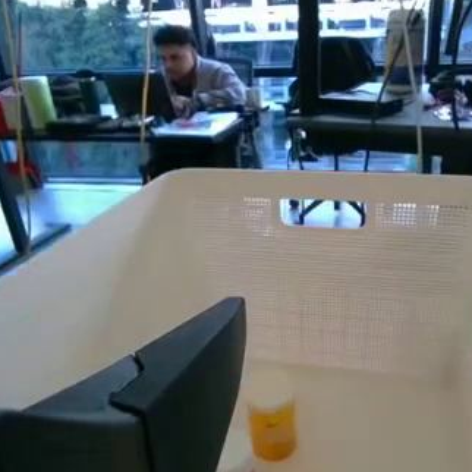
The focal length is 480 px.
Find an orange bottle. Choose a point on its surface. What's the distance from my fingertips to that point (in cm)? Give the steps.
Where the fingertips would meet: at (347, 322), depth ~ 11.0 cm
Orange bottle: at (271, 400), depth ~ 38.2 cm
Ahead = object depth - fingertip depth = 38.2 - 11.0 = 27.2 cm
Right of the fingertips ~ -3.5 cm
Down from the fingertips ~ 11.1 cm
Distance = sqrt(ahead**2 + right**2 + down**2) = sqrt(27.2**2 + (-3.5)**2 + 11.1**2) = 29.6 cm
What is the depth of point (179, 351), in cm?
7.8
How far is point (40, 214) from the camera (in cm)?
310.2
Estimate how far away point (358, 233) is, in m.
0.425
